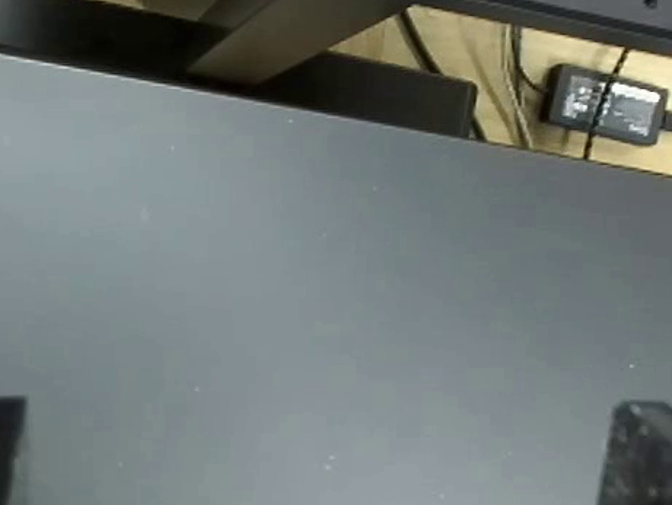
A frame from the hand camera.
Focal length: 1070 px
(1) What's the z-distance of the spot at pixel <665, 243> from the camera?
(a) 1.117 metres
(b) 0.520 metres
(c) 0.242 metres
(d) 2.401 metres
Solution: b
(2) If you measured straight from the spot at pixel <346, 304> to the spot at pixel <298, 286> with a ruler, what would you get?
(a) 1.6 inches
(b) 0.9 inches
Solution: b
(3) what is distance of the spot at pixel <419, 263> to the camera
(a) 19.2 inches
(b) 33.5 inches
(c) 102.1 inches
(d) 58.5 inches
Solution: a
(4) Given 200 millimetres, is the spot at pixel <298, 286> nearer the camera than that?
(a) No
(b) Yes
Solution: a
